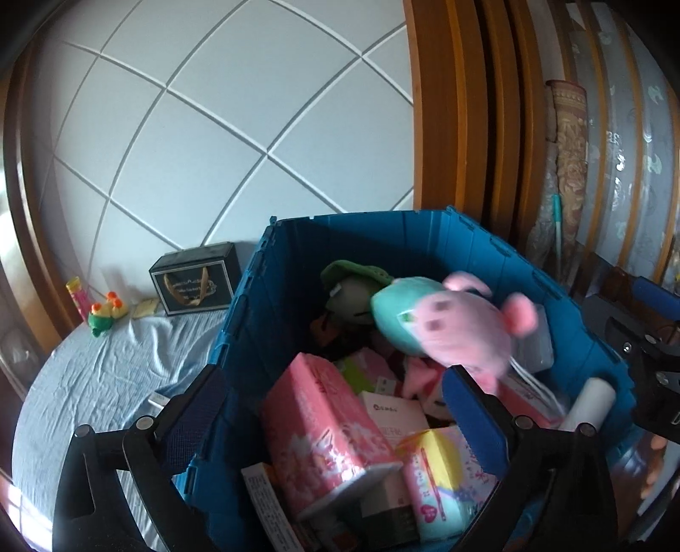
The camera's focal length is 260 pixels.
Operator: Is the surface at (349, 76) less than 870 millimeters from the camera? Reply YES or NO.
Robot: YES
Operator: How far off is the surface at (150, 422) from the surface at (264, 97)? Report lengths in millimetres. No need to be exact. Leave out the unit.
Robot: 791
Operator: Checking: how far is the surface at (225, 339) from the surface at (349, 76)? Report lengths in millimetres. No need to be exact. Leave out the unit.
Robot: 763
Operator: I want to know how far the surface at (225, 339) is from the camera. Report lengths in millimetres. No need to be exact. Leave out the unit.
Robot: 211
